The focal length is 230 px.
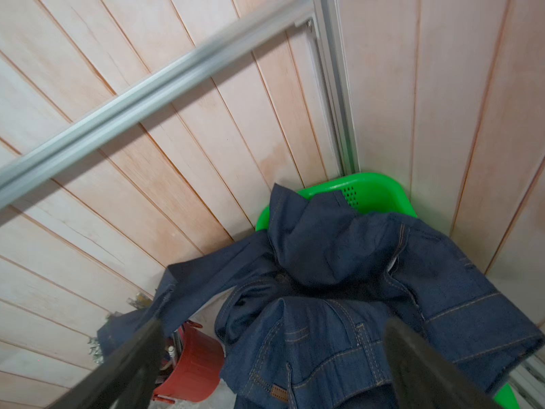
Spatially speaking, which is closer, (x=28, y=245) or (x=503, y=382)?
(x=503, y=382)

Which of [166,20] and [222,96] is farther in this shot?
[222,96]

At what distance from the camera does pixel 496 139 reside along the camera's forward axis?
22.2cm

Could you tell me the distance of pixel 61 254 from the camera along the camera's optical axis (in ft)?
1.257

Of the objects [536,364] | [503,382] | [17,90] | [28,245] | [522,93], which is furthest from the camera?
[28,245]

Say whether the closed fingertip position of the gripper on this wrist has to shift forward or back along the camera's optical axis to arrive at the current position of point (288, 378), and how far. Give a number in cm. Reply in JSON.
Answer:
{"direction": "forward", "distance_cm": 13.9}

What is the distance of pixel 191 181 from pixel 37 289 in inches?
12.36

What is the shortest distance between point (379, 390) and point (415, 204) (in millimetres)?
264

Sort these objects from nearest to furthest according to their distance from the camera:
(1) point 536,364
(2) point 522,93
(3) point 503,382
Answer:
(2) point 522,93, (3) point 503,382, (1) point 536,364

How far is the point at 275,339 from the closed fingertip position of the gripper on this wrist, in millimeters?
180

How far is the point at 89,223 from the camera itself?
37.4 cm

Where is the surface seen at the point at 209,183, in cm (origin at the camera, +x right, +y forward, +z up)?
(-11.3, 41.3, 3.5)

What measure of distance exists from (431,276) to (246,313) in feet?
0.815

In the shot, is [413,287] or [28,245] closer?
[413,287]

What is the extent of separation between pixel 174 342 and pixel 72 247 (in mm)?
229

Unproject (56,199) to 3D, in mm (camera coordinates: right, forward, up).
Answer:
(-320, 342, 6)

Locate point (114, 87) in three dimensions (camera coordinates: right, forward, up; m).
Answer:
(-0.202, 0.294, 0.141)

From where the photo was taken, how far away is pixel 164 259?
0.458m

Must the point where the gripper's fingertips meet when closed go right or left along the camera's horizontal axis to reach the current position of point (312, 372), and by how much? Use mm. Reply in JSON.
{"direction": "right", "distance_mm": 41}

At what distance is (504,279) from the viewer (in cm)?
30.0

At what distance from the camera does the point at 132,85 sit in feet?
0.981

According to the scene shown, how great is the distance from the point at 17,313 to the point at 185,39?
515mm

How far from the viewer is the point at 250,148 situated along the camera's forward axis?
0.407 metres

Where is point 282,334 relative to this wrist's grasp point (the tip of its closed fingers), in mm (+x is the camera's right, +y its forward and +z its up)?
(9, 156, -83)

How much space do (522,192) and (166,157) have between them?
1.467 feet

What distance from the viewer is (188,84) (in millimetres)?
293

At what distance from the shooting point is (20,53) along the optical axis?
0.253 meters
